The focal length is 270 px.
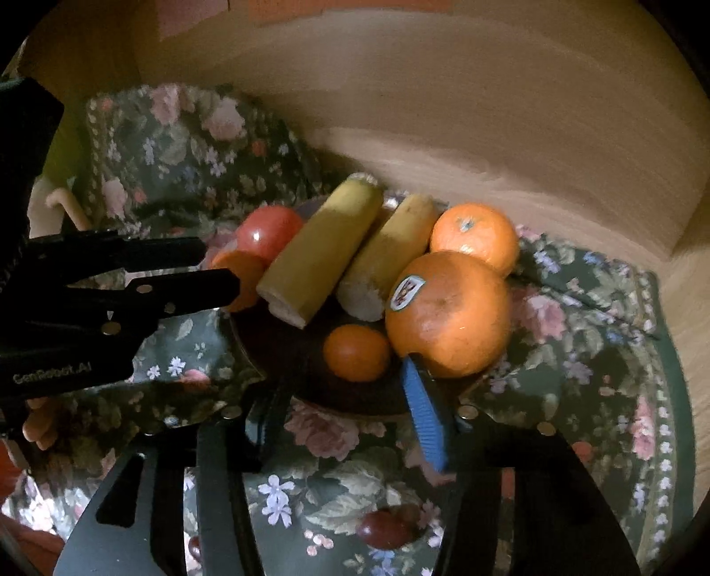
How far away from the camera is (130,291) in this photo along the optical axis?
0.078 meters

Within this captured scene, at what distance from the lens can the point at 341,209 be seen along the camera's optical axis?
16.0 cm

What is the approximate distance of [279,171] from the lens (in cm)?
24.8

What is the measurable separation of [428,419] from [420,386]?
0.053 ft

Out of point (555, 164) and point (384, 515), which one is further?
point (555, 164)

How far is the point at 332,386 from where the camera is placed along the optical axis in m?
0.140

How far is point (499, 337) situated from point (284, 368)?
4.35 inches

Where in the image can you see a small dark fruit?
[385,528]

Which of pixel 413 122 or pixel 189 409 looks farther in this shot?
pixel 413 122

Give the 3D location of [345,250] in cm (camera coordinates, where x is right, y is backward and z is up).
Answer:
(-0.1, -15.2, 2.4)

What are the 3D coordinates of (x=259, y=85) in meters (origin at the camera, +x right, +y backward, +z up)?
(-0.101, -0.235, 0.239)

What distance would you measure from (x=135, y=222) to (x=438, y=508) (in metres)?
0.387

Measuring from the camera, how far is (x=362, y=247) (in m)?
0.163

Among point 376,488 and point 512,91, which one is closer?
point 376,488

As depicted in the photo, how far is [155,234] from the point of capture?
0.242 meters

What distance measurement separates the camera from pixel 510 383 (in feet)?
0.470

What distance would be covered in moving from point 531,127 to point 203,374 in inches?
12.72

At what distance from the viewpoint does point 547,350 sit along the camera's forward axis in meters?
0.152
